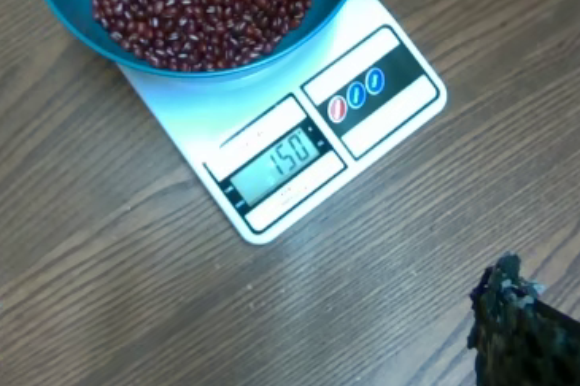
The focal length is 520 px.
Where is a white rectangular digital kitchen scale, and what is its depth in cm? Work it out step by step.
Pixel: (280, 131)
Edges: (187, 162), (390, 16)
Apparent size = √((390 - 187)² + (162 - 16)²) = 250 px
Physical size ≈ 15.2 cm
Distance = focal length · physical size / apparent size = 520 · 15.2 / 250 = 31.6 cm
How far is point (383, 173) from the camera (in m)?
0.318
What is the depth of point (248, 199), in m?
0.301
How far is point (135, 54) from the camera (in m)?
0.281
